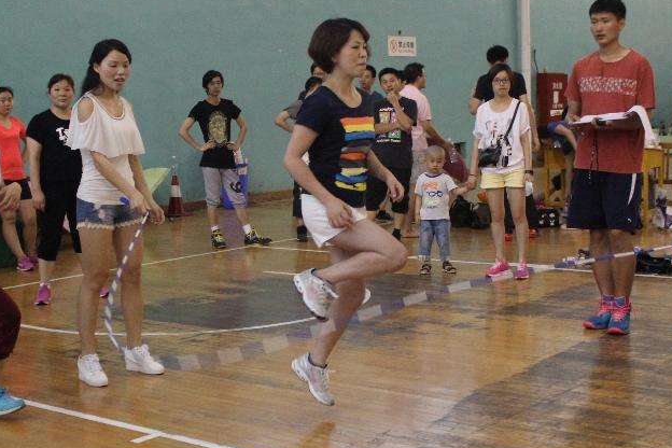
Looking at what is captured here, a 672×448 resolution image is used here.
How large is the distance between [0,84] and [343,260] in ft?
29.6

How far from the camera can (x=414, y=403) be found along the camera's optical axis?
16.8 ft

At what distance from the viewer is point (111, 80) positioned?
5361mm

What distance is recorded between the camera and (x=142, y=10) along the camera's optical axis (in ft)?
47.2

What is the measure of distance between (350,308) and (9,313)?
1594 millimetres

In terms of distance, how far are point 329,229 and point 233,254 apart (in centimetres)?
578

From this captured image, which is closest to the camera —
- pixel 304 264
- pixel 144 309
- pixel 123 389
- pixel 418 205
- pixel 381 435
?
pixel 381 435

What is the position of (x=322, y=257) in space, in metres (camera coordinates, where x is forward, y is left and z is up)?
(10.10, 0.13, -0.33)

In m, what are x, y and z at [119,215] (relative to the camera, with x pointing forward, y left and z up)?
(5.56, 1.15, 0.04)

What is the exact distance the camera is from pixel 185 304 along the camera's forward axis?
7981mm

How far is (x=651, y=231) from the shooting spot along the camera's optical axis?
1116 cm

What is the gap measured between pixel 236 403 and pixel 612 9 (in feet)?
10.5

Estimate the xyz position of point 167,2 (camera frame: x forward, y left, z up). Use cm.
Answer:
(1469, 235, 308)

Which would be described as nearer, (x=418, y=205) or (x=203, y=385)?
(x=203, y=385)

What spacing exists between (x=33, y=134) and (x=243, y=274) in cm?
231

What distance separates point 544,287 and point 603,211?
5.92 feet

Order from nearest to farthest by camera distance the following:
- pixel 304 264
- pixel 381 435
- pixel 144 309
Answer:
pixel 381 435
pixel 144 309
pixel 304 264

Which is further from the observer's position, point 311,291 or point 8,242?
point 8,242

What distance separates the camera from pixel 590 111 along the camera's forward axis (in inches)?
256

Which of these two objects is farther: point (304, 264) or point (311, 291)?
point (304, 264)

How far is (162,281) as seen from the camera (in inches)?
355

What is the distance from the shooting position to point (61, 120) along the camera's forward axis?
7.99 meters

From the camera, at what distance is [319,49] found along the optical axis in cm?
478
